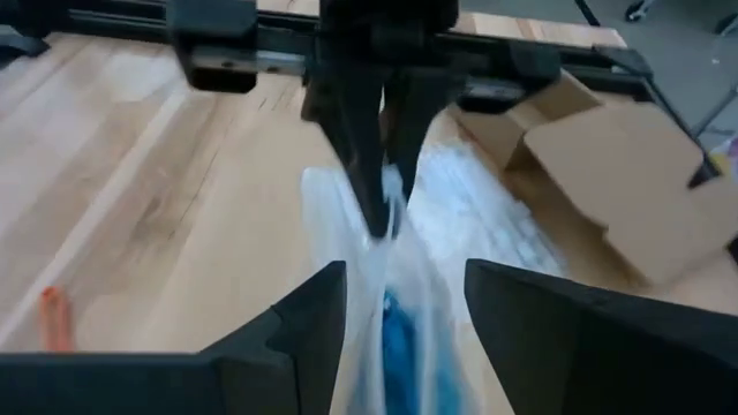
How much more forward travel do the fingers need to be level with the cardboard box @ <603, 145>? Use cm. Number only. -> 22.2
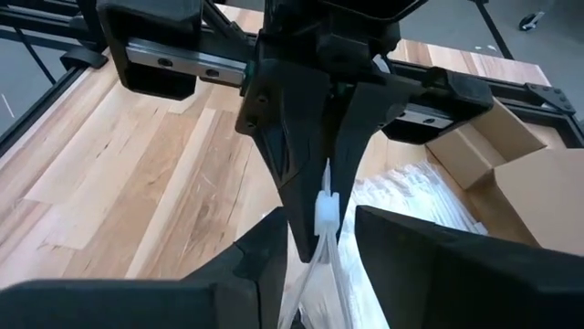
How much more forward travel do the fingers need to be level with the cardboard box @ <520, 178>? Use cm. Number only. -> 20.8
